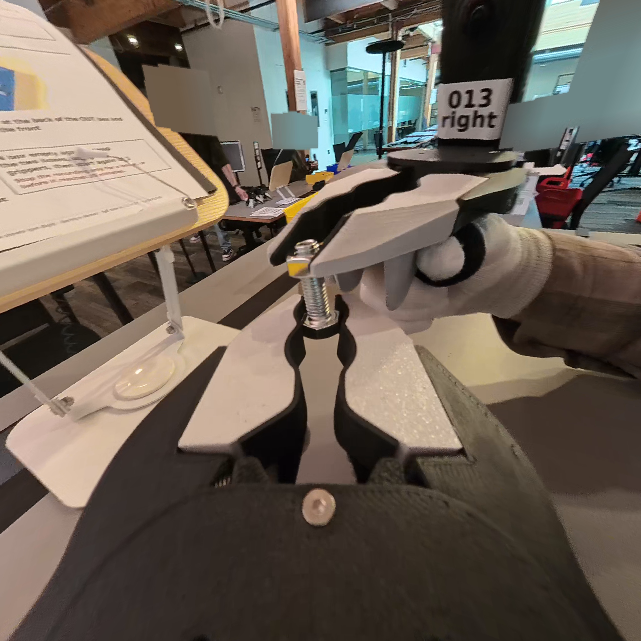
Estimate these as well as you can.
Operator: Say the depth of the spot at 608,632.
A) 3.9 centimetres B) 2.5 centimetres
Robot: A)
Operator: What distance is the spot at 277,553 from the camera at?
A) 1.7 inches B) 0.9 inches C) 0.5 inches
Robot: A)
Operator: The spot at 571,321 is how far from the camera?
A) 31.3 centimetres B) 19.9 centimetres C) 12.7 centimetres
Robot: B)
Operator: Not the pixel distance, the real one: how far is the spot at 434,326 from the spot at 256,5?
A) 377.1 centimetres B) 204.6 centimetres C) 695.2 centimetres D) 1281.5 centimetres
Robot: C)
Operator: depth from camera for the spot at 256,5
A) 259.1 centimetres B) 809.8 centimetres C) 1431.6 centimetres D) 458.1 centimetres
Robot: D)
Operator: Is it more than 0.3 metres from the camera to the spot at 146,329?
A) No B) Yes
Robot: B)
